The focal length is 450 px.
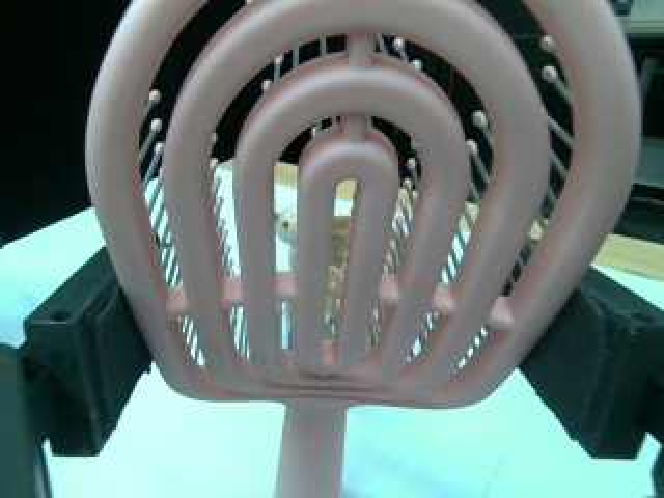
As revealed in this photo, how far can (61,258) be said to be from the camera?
0.432 meters

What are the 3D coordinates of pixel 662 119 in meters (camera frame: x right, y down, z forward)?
(0.957, -0.378, 1.402)

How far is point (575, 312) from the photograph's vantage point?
3.16 inches

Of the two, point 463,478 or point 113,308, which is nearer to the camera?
point 113,308

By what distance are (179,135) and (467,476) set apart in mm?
236

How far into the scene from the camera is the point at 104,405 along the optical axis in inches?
2.84

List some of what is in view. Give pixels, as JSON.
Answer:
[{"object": "brush", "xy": [357, 208]}]

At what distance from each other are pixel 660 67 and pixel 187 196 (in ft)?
5.392

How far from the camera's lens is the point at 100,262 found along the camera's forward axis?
0.082 metres

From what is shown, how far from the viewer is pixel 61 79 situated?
1006 millimetres

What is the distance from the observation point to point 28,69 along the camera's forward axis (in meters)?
0.931

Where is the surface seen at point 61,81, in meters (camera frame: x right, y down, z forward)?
(-0.642, -0.397, 1.006)

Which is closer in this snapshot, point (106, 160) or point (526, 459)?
point (106, 160)

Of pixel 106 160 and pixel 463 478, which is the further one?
pixel 463 478

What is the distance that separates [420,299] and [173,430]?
23.6 centimetres

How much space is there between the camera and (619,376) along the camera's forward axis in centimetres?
7.3

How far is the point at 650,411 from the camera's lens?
7.5 cm
